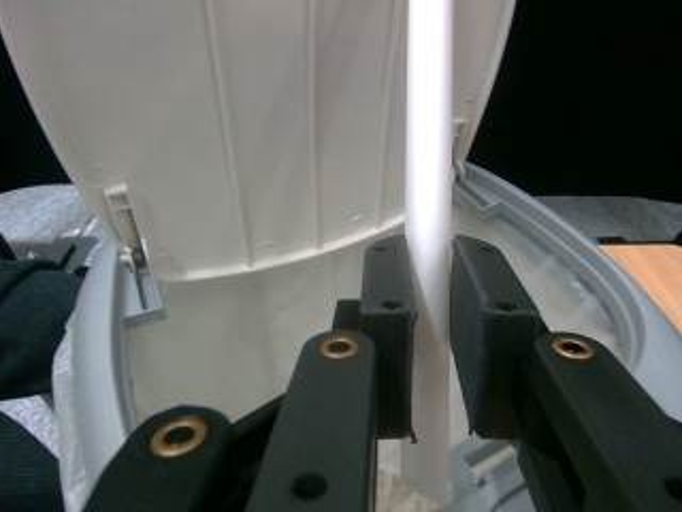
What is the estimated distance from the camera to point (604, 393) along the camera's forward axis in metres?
0.06

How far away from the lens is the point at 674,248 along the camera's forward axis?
575 mm

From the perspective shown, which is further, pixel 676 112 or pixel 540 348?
pixel 676 112

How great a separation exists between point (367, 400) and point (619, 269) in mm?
147

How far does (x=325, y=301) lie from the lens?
0.919ft

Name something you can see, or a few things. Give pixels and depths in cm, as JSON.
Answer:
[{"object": "upright panel", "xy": [252, 129], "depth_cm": 17.1}]

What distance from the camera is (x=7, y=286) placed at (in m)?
0.38

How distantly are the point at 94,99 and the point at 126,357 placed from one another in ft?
0.25

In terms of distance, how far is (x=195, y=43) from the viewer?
14.5 centimetres

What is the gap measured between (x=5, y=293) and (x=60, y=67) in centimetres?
31.0

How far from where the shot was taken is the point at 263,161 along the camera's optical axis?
0.591ft

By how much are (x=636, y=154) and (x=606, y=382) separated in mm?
1543

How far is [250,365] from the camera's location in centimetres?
28.4

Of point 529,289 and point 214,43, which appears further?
point 529,289

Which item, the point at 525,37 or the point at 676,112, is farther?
the point at 676,112

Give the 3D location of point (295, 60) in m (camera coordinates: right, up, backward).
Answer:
(-0.015, 0.067, -0.161)

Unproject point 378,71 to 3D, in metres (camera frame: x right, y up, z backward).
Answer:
(0.015, 0.071, -0.177)

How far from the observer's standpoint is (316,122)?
0.18 m
